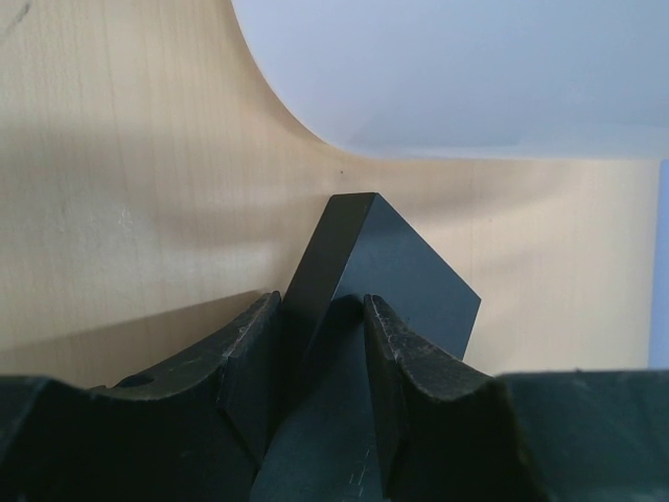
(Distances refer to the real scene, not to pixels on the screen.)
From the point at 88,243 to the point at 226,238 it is 4 cm.
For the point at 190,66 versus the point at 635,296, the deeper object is the point at 635,296.
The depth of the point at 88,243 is 11 cm.
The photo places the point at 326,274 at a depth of 15 cm.
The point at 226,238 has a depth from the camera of 14 cm.
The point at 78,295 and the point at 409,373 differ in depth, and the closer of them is the point at 409,373.
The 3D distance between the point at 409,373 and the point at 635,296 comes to 65 cm.
